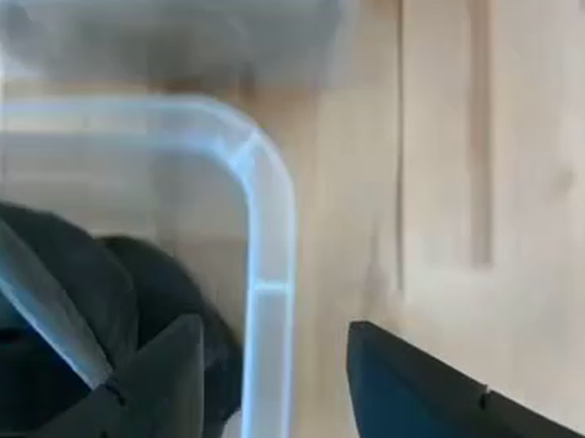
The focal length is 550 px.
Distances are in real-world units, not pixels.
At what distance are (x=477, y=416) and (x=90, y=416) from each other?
48 millimetres

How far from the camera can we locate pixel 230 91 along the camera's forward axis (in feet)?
1.023

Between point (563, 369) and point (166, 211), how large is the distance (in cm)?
22.2

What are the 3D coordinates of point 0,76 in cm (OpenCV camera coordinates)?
(-18.0, -8.8, 32.2)

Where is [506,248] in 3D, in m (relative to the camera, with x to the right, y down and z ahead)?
(0.108, 0.016, 0.291)

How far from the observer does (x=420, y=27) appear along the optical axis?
0.310 m

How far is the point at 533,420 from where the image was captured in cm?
7.0

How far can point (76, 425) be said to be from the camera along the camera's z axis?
0.200ft

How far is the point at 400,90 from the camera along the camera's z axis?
0.306 metres

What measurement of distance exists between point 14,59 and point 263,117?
15.9 centimetres

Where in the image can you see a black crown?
(86,273)

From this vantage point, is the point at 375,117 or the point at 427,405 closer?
the point at 427,405

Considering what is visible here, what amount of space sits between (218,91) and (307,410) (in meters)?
0.183

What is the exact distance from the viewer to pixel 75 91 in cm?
31.9

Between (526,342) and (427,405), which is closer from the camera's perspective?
(427,405)

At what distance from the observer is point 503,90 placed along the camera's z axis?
0.991 ft

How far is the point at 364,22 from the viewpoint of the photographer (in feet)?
1.025
